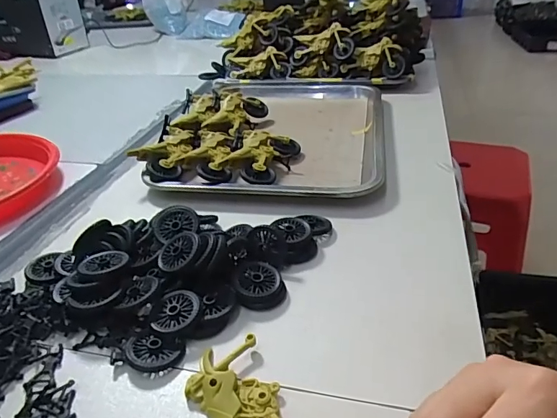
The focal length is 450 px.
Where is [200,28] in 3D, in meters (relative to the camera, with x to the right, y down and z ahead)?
(-0.221, -0.512, 1.265)

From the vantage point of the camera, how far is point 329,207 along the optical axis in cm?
44.2

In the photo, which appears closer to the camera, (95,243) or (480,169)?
(95,243)

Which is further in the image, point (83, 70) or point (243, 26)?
point (83, 70)

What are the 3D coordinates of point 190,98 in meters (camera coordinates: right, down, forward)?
(-0.124, -0.156, 0.629)

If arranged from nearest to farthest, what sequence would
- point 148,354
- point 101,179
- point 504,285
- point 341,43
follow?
point 148,354
point 101,179
point 341,43
point 504,285

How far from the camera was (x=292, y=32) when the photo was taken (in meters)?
0.827

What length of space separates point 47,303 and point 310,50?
0.622 meters

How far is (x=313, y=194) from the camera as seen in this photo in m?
0.443

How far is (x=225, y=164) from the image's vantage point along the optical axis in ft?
1.574

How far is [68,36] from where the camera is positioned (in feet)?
3.900

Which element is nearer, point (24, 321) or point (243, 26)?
point (24, 321)

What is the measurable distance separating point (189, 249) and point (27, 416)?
0.145 meters

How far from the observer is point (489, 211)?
3.440ft

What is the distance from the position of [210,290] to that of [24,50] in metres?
1.165

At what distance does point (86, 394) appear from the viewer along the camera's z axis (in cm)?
27.7

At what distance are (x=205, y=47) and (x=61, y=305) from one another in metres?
1.097

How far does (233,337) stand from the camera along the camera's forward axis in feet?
1.018

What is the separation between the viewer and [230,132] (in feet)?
1.904

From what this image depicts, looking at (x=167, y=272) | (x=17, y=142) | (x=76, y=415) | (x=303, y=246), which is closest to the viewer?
(x=76, y=415)

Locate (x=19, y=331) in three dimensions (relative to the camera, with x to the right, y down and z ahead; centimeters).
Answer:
(-18.1, 8.5, 31.1)

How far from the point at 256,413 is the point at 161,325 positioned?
3.69 inches

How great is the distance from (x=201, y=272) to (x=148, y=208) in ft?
0.548
